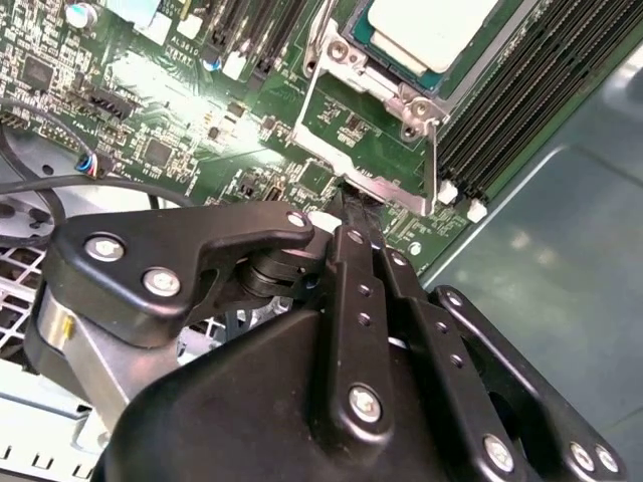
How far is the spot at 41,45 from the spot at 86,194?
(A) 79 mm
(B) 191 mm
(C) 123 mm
A

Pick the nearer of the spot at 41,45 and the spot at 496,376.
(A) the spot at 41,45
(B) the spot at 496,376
B

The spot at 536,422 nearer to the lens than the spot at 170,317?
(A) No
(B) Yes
A

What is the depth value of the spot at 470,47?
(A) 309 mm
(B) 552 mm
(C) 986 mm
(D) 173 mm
D

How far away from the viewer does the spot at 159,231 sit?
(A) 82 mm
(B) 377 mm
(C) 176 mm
A

